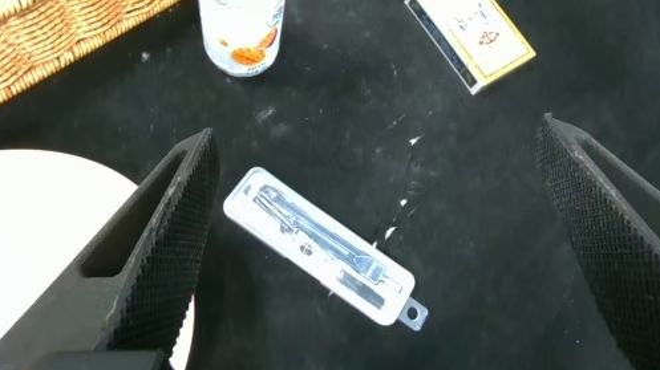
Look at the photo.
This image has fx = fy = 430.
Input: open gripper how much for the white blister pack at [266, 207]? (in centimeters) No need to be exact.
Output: ~4 cm
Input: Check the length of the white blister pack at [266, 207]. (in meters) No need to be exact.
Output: ~0.14 m
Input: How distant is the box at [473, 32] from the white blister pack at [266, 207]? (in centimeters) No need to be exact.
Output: ~21 cm
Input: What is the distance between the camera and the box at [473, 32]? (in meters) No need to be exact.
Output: ~0.34 m
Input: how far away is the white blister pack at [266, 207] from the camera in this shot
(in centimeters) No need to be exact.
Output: ~26 cm
